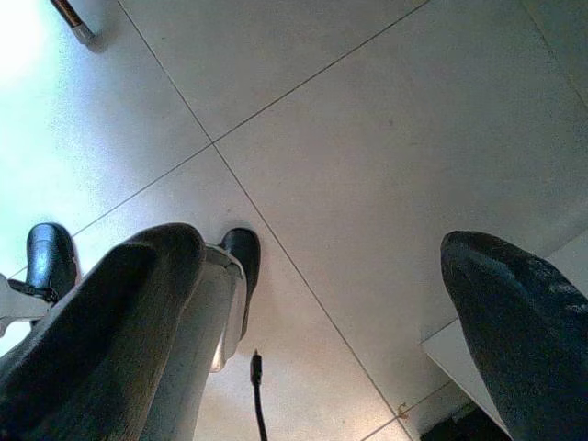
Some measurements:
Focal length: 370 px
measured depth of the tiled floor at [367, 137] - 24.3 inches.
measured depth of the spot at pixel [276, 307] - 24.9 inches.
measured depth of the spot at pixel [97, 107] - 23.4 inches.
